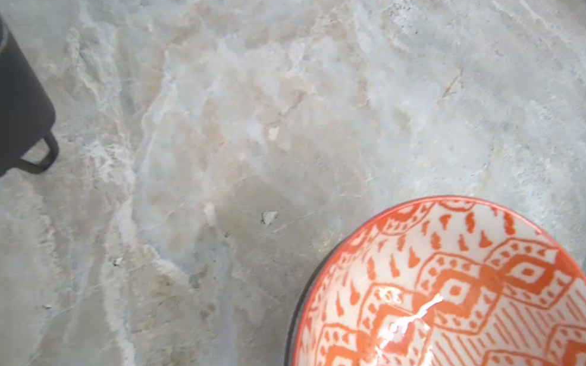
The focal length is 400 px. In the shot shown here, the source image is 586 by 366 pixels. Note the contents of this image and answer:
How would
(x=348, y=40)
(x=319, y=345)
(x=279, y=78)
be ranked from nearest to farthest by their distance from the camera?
(x=319, y=345)
(x=279, y=78)
(x=348, y=40)

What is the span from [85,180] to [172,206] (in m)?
0.041

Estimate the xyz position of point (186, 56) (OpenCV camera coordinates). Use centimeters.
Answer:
(-5.6, -6.0, 21.2)

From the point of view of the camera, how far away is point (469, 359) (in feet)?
0.570

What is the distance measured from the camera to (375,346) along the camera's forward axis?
0.566ft

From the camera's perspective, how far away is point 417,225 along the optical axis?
15.1 centimetres

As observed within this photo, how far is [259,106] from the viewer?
0.218 metres

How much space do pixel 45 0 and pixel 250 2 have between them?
10.3 cm

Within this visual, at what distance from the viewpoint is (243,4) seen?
23.2 centimetres

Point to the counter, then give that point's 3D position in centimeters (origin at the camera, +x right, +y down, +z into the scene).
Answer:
[261, 83], at (-1.8, -4.9, 22.2)

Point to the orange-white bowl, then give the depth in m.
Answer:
(458,362), 0.174 m

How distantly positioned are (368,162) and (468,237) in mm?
82

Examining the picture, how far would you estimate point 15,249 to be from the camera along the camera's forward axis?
0.162m

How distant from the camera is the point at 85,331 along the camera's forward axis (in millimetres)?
162

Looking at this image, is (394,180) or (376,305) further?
(394,180)

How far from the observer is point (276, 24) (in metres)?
0.235

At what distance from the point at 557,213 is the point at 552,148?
42 mm

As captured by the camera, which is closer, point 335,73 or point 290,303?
point 290,303

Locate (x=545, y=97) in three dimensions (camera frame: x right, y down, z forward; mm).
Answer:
(168, -52, 289)
